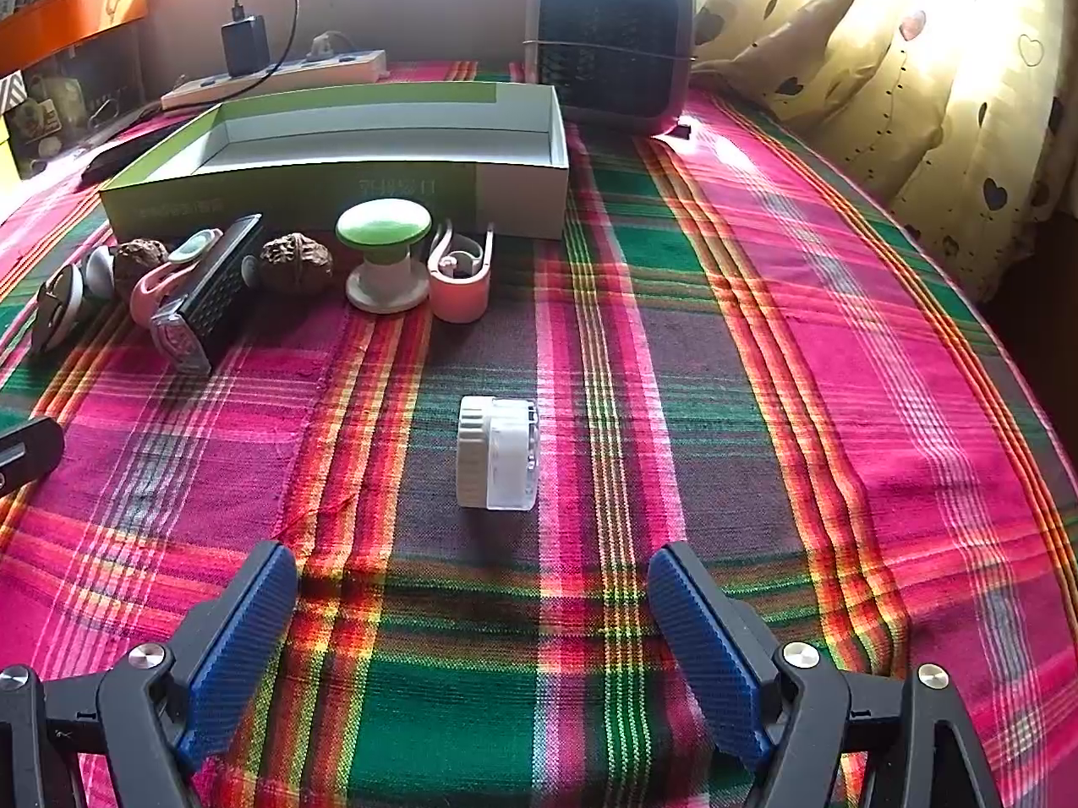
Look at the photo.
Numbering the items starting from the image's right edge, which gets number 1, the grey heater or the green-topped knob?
the grey heater
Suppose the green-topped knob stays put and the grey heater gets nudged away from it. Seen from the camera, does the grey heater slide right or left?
right
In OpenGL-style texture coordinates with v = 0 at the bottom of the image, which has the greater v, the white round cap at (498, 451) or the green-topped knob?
the green-topped knob
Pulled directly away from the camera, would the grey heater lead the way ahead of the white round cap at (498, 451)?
yes
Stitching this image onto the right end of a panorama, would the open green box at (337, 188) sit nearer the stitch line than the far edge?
yes
